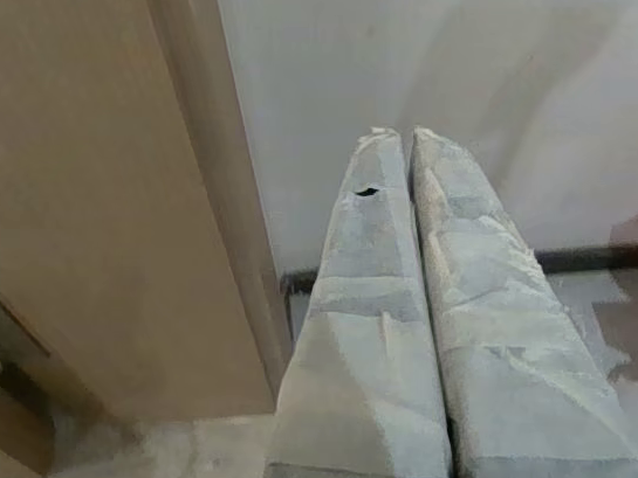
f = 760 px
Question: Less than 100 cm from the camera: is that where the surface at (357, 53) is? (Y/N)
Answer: Y

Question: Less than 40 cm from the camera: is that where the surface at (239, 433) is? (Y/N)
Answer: N

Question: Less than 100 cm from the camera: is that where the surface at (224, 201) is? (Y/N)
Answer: Y

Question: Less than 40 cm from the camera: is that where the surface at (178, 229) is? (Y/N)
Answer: N

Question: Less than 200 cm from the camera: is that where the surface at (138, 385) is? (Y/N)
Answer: Y

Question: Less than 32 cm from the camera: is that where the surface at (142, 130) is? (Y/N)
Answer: N

